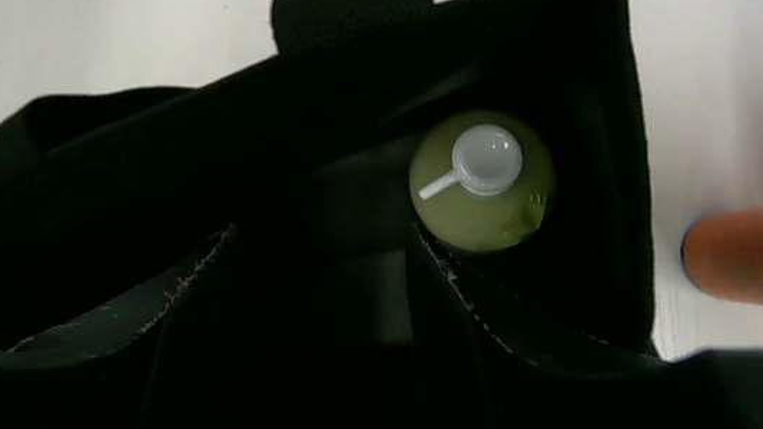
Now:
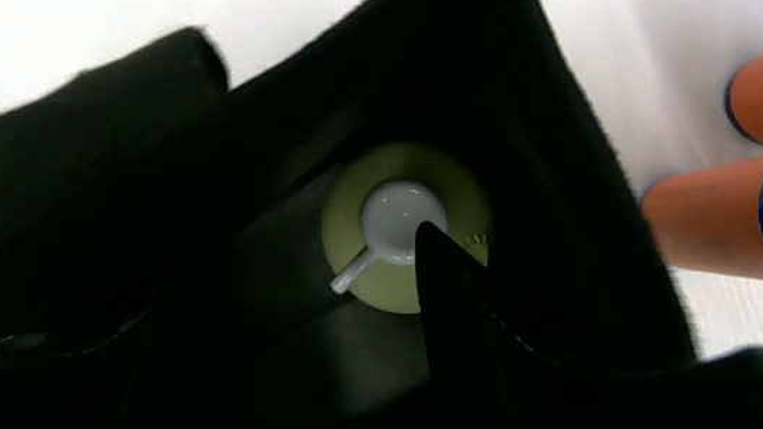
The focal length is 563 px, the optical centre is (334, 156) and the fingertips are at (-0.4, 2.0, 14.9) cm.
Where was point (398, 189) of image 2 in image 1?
[491, 129]
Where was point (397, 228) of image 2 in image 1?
[481, 158]
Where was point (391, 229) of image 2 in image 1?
[475, 159]
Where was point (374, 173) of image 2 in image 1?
[470, 120]
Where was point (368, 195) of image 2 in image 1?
[464, 130]
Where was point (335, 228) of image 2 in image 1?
[425, 158]
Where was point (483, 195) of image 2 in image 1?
[551, 164]
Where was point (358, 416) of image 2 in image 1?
[384, 344]
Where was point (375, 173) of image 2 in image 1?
[472, 120]
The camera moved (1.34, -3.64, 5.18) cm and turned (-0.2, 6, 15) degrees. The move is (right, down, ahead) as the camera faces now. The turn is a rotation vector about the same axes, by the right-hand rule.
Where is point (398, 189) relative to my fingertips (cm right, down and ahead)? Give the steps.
Match in image 1: (491, 129)
Lens distortion: small
With the camera's turn undone = (491, 129) rotated by (0.2, -6, -15) degrees = (418, 96)
Disparity in y = 96 - 189 = -93 px
Pixels from centre = 96 - 156 = -60 px
Depth = (focal length * move down - pixels from centre * move ahead) / disparity = (563 * (-3.64) - (-60) * 5.18) / (-93) = (-2049.32 - (-310.8)) / (-93) = -1738.52 / (-93) = 18.7 cm
Right of the camera = (x - centre x) * depth / focal length = (398 - 334) * 18.7 / 563 = 2.1 cm
Down from the camera = (y - centre y) * depth / focal length = (189 - 156) * 18.7 / 563 = 1.1 cm
From the fingertips = (right, down, depth) - fingertips = (2.1, 1.1, 18.7) - (-0.4, 2.0, 14.9) = (2.5, -0.9, 3.8) cm
Between the fingers? no
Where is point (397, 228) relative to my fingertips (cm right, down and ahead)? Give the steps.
Match in image 1: (481, 158)
Lens distortion: small
With the camera's turn undone = (481, 158) rotated by (0.2, -6, -15) degrees = (416, 126)
Disparity in y = 126 - 228 = -102 px
Pixels from centre = 126 - 156 = -30 px
Depth = (focal length * move down - pixels from centre * move ahead) / disparity = (563 * (-3.64) - (-30) * 5.18) / (-102) = (-2049.32 - (-155.4)) / (-102) = -1893.92 / (-102) = 18.6 cm
Right of the camera = (x - centre x) * depth / focal length = (397 - 334) * 18.6 / 563 = 2.1 cm
Down from the camera = (y - centre y) * depth / focal length = (228 - 156) * 18.6 / 563 = 2.4 cm
From the fingertips = (right, down, depth) - fingertips = (2.1, 2.4, 18.6) - (-0.4, 2.0, 14.9) = (2.5, 0.4, 3.7) cm
Between the fingers? no
